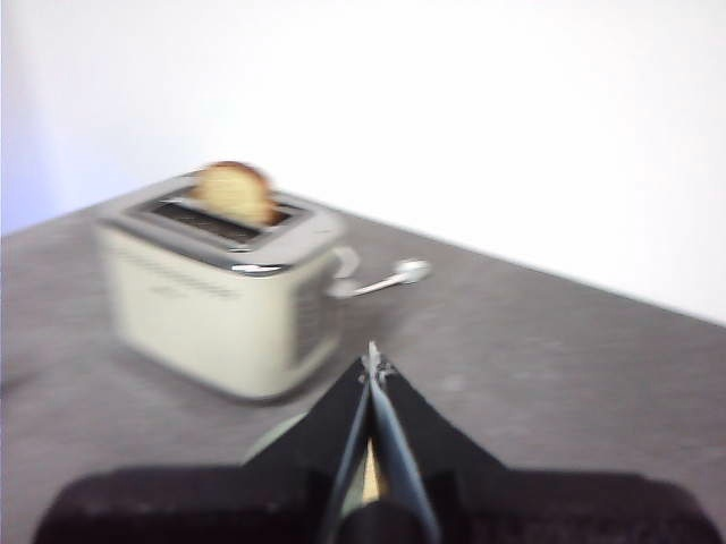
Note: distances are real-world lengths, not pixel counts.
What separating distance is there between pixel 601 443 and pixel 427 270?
374mm

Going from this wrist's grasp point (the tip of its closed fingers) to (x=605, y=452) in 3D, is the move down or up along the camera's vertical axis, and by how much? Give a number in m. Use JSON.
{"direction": "down", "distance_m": 0.161}

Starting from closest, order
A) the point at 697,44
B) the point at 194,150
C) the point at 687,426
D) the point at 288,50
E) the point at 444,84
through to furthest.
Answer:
the point at 687,426 → the point at 697,44 → the point at 444,84 → the point at 288,50 → the point at 194,150

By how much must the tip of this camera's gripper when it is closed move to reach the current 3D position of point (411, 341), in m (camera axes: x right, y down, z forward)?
(0.051, 0.068, 0.535)

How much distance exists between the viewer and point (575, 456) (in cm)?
52.1

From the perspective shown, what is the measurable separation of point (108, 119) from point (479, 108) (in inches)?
33.15

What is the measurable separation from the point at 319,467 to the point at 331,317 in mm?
505

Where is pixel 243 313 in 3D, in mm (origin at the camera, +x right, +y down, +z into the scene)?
(-123, 41, 488)

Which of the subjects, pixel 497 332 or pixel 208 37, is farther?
pixel 208 37

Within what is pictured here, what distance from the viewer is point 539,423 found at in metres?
0.557

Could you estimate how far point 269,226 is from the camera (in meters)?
0.526

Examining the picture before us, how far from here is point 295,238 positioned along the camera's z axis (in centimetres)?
50.5

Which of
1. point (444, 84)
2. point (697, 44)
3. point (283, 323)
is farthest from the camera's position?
point (444, 84)

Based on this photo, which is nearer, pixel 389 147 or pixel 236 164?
pixel 236 164

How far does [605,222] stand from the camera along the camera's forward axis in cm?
76.7

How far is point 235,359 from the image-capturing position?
52.3 cm

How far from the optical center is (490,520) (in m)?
0.053

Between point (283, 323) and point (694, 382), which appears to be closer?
point (283, 323)

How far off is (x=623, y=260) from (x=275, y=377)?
555 millimetres

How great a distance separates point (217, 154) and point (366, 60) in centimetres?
40.1

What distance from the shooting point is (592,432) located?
21.61 inches

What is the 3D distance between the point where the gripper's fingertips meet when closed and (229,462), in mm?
413

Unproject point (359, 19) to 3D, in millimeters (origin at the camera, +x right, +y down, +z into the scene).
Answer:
(-20, -395, 808)

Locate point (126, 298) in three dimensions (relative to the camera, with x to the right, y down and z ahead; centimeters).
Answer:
(-27.6, 3.2, 57.9)

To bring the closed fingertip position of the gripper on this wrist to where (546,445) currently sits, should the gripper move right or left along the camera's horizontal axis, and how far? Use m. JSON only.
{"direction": "right", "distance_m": 0.180}

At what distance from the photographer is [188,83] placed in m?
1.007

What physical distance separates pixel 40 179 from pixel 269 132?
0.635m
